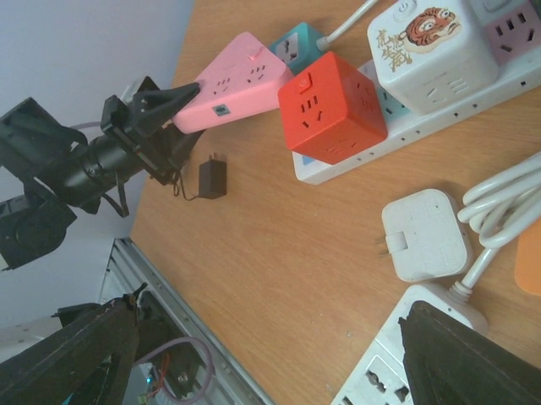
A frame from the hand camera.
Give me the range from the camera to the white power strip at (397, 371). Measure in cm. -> 23.1 cm
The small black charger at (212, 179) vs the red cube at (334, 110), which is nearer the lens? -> The red cube
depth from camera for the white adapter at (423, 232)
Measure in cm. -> 24.7 cm
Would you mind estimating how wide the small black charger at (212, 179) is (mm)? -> 40 mm
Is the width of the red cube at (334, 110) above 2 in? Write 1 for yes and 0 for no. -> 1
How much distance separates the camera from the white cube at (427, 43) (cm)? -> 19.0 cm
